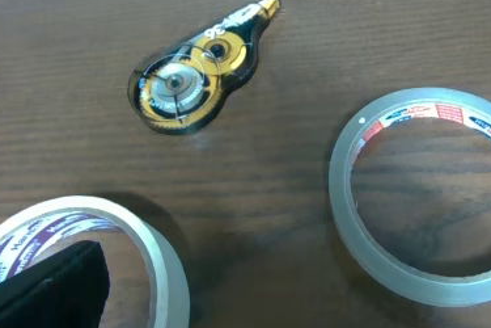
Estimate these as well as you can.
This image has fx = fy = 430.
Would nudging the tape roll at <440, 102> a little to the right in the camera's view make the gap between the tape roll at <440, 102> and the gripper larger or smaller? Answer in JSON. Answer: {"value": "larger"}
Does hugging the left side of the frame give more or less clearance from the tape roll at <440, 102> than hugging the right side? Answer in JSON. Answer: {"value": "more"}
